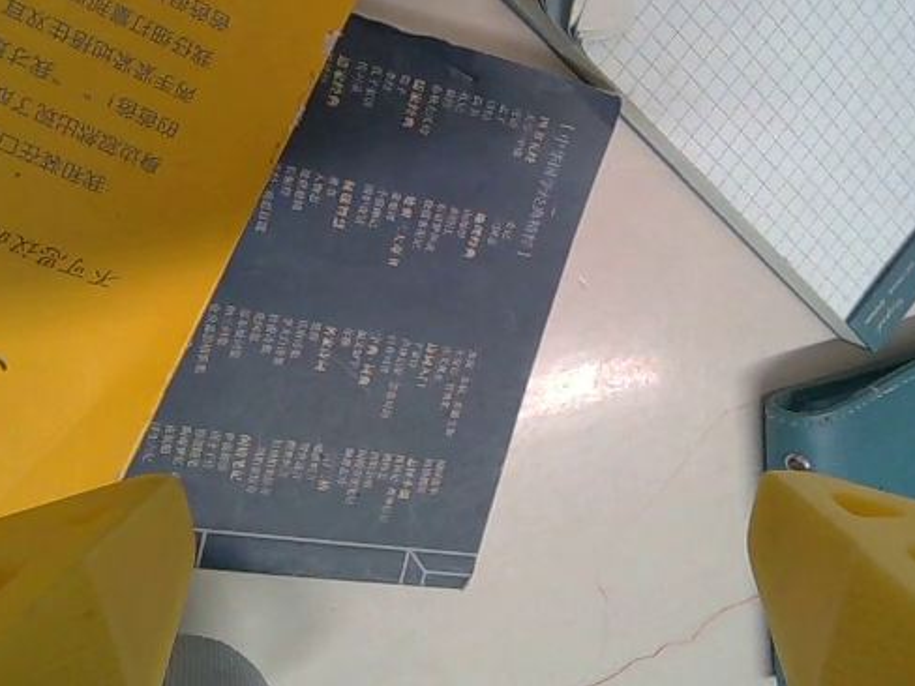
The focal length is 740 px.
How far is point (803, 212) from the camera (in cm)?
19.3
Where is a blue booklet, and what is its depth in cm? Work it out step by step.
Pixel: (334, 424)
Opposite edges: (284, 572), (451, 47)
Apparent span = sqrt((451 - 284)^2 + (572 - 47)^2) = 551 px
Physical span ≈ 12.7 cm
Distance from the camera = focal length * physical span / apparent span = 740 * 12.7 / 551 = 17.1 cm
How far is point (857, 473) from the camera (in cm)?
21.1
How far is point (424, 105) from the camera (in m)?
0.161
